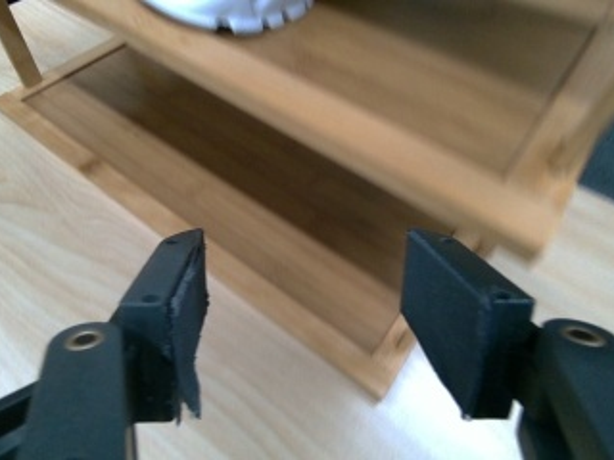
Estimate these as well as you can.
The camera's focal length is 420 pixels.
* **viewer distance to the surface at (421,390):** 0.30 meters.
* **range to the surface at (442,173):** 0.15 meters.
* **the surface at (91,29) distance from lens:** 0.50 meters.
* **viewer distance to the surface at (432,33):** 0.21 meters.
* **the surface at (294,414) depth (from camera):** 0.28 meters.
